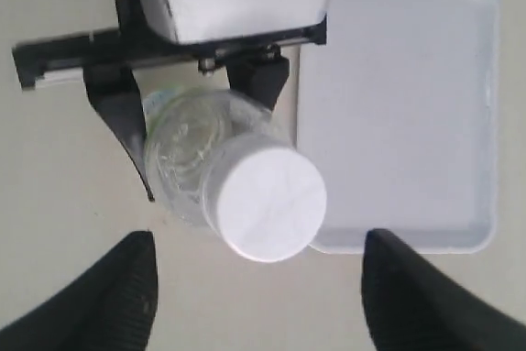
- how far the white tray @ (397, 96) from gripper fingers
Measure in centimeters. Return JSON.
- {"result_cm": 33.4}
